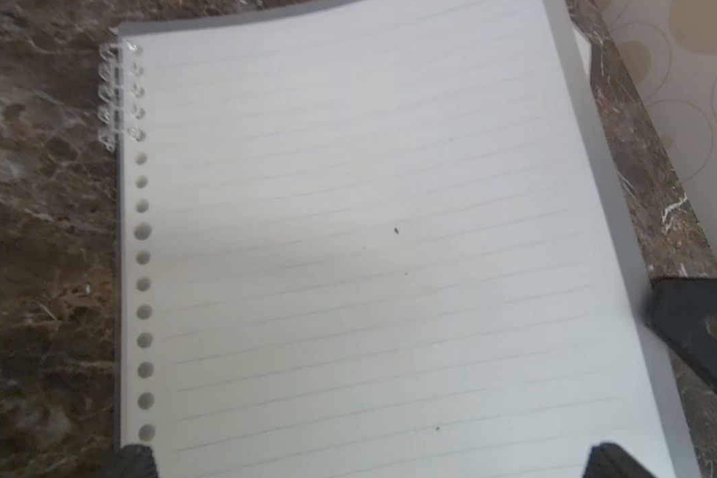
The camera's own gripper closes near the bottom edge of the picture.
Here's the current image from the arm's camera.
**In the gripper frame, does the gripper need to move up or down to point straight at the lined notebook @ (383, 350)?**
Down.

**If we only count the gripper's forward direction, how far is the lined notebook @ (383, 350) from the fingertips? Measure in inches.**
2.9 inches.

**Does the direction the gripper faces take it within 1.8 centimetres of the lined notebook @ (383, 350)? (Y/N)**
N.

